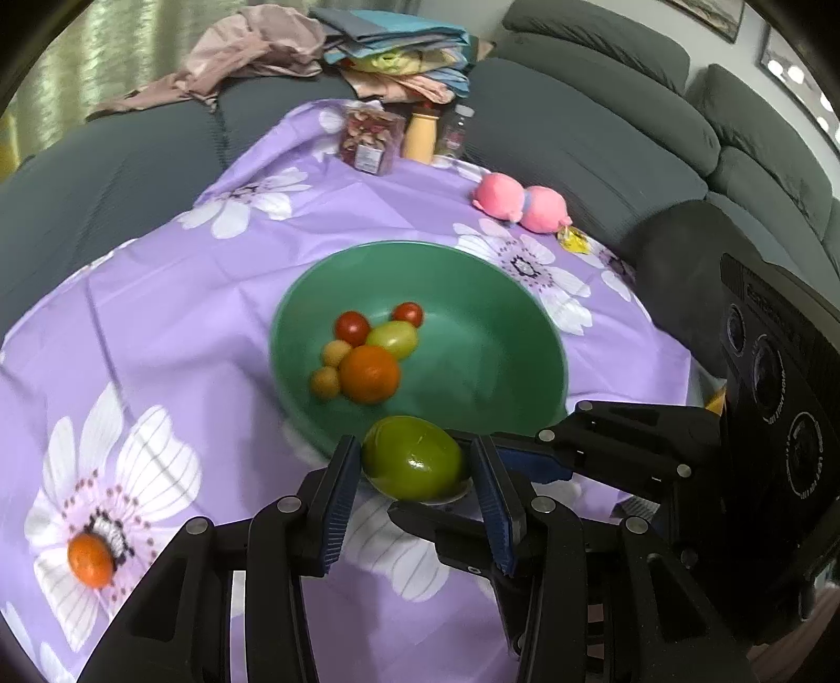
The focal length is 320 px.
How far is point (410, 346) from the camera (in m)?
0.27
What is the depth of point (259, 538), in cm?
6.1
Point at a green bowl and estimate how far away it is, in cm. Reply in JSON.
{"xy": [535, 336], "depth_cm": 24.8}
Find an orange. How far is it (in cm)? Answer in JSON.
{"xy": [370, 373], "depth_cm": 22.5}
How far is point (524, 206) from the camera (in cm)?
49.1
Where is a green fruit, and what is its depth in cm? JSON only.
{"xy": [413, 464], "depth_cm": 10.5}
